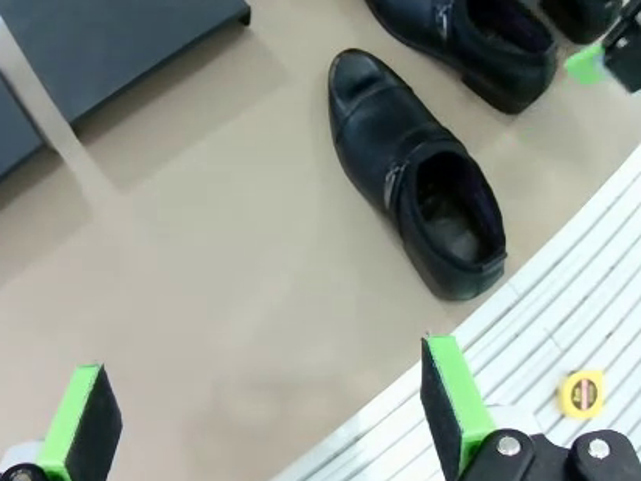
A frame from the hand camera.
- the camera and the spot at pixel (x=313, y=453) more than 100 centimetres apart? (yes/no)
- No
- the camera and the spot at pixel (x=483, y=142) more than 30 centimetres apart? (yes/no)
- Yes
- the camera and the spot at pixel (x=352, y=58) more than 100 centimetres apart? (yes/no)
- No
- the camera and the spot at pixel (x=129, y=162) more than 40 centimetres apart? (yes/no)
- Yes
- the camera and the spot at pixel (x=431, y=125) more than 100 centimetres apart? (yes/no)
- No
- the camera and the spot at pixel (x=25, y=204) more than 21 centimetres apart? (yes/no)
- Yes
